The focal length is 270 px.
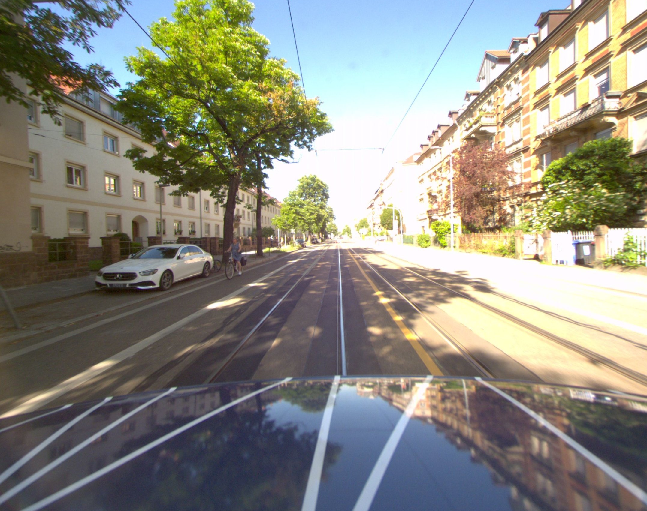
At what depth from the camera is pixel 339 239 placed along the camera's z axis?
60805mm

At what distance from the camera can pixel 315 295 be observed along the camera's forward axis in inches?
315

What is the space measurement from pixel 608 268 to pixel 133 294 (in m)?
15.7

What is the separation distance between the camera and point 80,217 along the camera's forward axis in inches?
724

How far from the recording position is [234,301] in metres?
7.63

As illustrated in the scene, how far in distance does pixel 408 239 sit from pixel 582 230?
23497mm

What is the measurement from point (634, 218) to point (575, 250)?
6.11m

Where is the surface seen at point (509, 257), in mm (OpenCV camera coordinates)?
(10449, 84, 14809)

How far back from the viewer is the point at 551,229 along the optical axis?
45.8 feet

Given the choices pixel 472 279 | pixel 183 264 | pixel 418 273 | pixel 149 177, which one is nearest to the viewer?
pixel 472 279

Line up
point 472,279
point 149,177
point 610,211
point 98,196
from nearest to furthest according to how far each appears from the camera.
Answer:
1. point 472,279
2. point 610,211
3. point 98,196
4. point 149,177

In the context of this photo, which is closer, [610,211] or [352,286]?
[352,286]

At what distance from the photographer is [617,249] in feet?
29.7

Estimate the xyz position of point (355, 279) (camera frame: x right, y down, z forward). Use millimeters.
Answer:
(1236, 887, 10261)

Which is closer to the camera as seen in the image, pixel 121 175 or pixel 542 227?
pixel 542 227

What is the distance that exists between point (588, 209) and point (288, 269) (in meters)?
15.1

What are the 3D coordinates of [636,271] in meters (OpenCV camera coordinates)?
(10.08, 0.51, 8.28)

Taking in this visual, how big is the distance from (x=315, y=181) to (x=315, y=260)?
39.6 meters

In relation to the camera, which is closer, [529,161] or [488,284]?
[488,284]

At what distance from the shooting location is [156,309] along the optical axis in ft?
24.1

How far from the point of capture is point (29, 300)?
26.6 ft

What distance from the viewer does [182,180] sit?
16.6m

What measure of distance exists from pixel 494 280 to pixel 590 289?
2.37m
